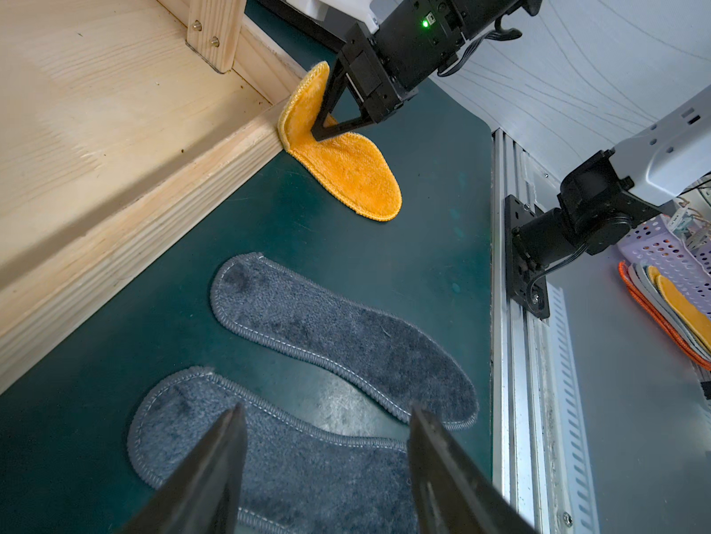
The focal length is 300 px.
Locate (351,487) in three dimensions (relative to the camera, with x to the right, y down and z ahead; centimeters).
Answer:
(-0.4, 14.2, 21.1)

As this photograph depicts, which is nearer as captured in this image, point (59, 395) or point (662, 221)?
point (59, 395)

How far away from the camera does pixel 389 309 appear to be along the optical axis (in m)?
0.297

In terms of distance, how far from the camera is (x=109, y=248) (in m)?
0.144

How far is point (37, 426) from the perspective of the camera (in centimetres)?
14.1

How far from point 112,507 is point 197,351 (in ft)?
0.264

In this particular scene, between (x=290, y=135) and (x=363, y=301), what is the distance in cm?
16.2

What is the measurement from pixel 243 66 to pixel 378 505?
387 millimetres

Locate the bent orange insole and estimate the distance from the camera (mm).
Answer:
(350, 171), 335 mm

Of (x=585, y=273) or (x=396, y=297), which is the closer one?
(x=396, y=297)

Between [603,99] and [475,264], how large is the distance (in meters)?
0.451

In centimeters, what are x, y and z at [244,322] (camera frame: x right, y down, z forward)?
(-8.2, 3.8, 21.3)

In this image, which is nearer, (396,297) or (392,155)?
(396,297)

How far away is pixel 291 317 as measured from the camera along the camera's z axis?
23.3 cm

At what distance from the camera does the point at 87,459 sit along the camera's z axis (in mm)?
147

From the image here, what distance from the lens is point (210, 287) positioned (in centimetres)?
21.4

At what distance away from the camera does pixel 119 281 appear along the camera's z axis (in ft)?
0.564

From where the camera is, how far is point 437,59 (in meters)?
0.246
